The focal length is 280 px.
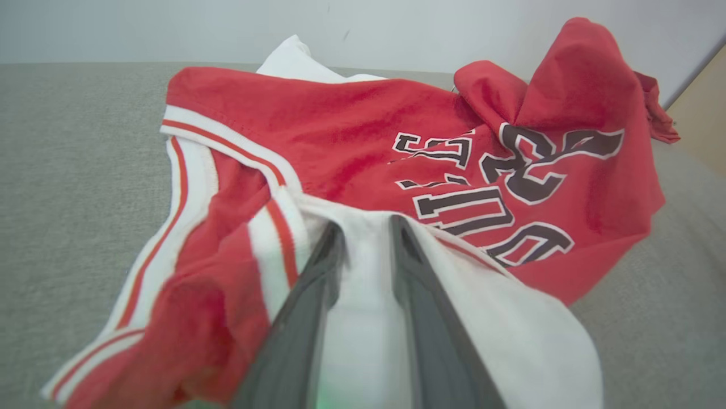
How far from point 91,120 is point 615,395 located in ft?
1.127

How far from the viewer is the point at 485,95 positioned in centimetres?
22.8

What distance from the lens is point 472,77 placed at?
0.235m

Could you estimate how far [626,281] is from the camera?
17.6 cm

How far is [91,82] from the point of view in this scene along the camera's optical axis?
0.203 meters

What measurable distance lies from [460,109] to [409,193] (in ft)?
0.448

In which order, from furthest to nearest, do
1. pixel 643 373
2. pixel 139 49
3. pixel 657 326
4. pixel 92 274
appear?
pixel 139 49 > pixel 657 326 > pixel 643 373 > pixel 92 274

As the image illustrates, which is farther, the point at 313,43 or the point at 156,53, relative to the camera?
the point at 313,43

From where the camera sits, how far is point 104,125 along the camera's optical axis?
0.167 m

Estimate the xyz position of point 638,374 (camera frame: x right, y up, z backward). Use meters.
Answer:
(0.150, -0.085, -0.137)

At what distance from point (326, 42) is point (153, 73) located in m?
0.307

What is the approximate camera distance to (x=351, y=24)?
449mm

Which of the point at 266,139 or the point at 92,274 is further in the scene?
the point at 266,139

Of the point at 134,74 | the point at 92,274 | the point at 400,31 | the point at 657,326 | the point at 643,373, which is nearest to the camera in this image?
the point at 92,274

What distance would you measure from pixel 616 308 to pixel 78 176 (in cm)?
31.7

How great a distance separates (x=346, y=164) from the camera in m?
0.159

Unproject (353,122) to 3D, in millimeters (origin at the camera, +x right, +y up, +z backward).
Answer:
(-6, 64, -184)

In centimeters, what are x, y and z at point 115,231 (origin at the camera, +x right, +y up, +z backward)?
(-11.4, -0.6, -12.1)

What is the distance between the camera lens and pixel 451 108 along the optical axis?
237mm

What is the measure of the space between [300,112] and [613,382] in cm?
23.3

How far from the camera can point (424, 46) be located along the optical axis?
0.517 m

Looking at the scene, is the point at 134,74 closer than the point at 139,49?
Yes

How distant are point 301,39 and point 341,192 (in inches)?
16.30
